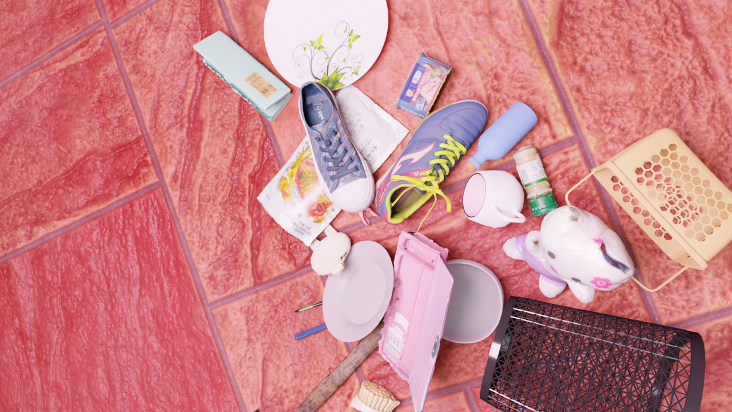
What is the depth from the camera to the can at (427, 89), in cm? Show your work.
Edges: (436, 60), (410, 113)
True size across the view ≈ 9.8 cm
Apparent size = √((436 - 410)² + (113 - 60)²) = 59 px
Focal length ≈ 520 px
Distance from the camera = focal length · true size / apparent size = 520 · 9.8 / 59 = 86.4 cm
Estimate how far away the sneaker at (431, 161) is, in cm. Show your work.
Edges: (450, 104), (402, 221)
True size across the view ≈ 20.3 cm
Apparent size = √((450 - 402)² + (221 - 104)²) = 126 px
Distance from the camera = focal length · true size / apparent size = 520 · 20.3 / 126 = 83.8 cm
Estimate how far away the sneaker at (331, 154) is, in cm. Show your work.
Edges: (302, 84), (365, 210)
True size across the view ≈ 23.1 cm
Apparent size = √((365 - 302)² + (210 - 84)²) = 141 px
Distance from the camera = focal length · true size / apparent size = 520 · 23.1 / 141 = 85.2 cm
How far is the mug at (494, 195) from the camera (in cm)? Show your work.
Edges: (462, 198), (524, 198)
True size across the view ≈ 9.4 cm
Apparent size = 524 - 462 = 62 px
Distance from the camera = focal length · true size / apparent size = 520 · 9.4 / 62 = 78.8 cm
